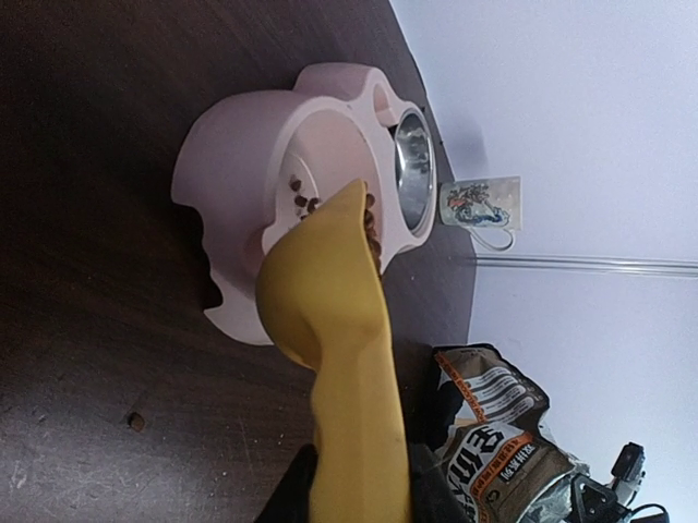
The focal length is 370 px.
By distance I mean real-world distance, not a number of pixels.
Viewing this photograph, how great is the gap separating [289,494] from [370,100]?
0.236 meters

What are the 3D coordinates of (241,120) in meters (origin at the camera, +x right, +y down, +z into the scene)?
(-0.057, -0.074, 0.161)

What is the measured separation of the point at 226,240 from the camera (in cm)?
15.4

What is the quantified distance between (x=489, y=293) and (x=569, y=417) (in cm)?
42.1

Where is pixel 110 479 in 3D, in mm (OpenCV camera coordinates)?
(-115, 96, 124)

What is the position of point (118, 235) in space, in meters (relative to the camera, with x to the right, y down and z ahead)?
(-0.104, -0.016, 0.136)

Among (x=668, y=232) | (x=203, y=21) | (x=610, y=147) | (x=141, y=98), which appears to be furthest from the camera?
(x=668, y=232)

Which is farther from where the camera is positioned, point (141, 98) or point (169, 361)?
point (169, 361)

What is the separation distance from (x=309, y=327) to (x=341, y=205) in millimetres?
51

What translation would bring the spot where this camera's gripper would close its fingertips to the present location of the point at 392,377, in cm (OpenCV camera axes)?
(0.8, -2.5, 0.1)

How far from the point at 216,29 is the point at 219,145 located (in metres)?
0.083

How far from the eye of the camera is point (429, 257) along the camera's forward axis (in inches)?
21.97

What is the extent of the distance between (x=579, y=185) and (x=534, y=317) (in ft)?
1.340

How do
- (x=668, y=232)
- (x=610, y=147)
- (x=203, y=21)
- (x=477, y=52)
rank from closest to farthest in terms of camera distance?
(x=203, y=21) → (x=477, y=52) → (x=610, y=147) → (x=668, y=232)

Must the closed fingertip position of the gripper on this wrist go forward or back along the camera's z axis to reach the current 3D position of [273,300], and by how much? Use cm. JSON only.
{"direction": "forward", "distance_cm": 2.8}

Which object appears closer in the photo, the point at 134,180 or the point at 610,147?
the point at 134,180

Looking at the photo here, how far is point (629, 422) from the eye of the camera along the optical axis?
70.8 centimetres

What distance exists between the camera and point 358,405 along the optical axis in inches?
3.32

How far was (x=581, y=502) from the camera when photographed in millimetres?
338

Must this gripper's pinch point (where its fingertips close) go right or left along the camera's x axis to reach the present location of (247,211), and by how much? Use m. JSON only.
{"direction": "left", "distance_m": 0.049}

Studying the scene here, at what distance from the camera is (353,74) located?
233 millimetres

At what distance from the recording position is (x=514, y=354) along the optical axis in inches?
36.14

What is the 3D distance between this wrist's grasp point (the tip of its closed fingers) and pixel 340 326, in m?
0.040

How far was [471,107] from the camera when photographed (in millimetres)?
569

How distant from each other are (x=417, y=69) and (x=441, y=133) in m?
0.168

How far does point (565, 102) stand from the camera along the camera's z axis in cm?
50.3
